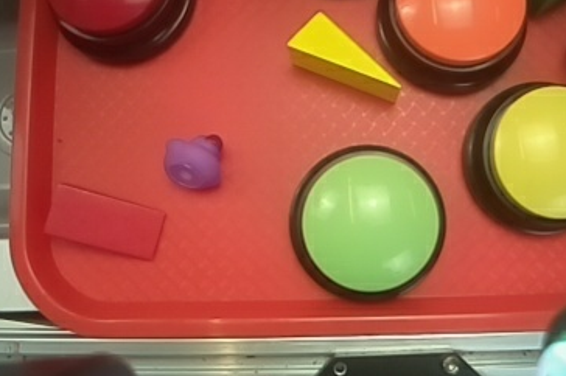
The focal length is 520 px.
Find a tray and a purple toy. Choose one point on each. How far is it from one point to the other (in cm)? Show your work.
Tray: at (36, 274), depth ~ 27.8 cm
Purple toy: at (193, 163), depth ~ 27.0 cm
Difference in the image plane ~ 11.0 cm
Depth difference = 27.8 - 27.0 = 0.8 cm
Distance = sqrt(difference in the image plane**2 + depth difference**2) = sqrt(11.0**2 + 0.8**2) = 11.0 cm
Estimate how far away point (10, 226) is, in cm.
27.8
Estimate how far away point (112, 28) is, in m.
0.273
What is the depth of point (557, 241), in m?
0.295
